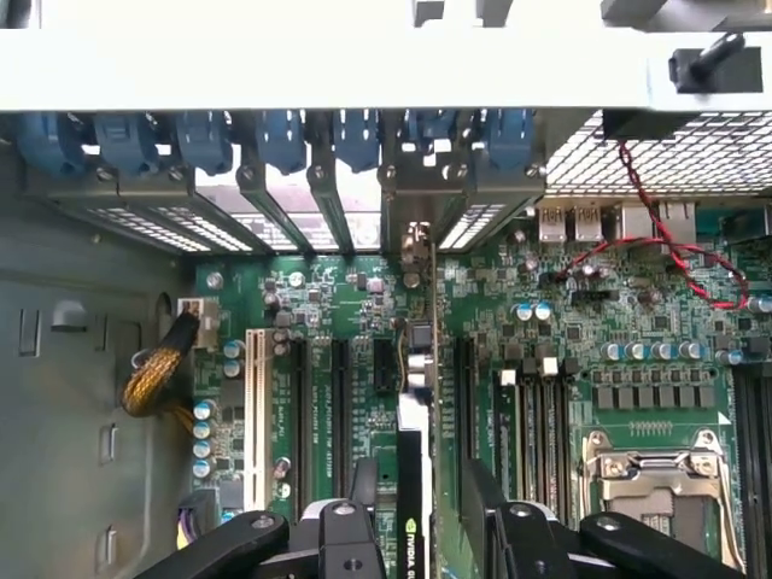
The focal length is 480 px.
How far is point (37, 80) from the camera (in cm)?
9.3
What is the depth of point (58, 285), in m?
0.15
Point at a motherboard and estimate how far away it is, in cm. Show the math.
Pixel: (601, 389)
Endpoints: (194, 409), (757, 391)
Apparent size = √((757 - 194)² + (409 - 391)²) = 563 px
Real size ≈ 28.4 cm
Depth = focal length × real size / apparent size = 480 × 28.4 / 563 = 24.2 cm
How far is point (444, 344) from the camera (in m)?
0.24
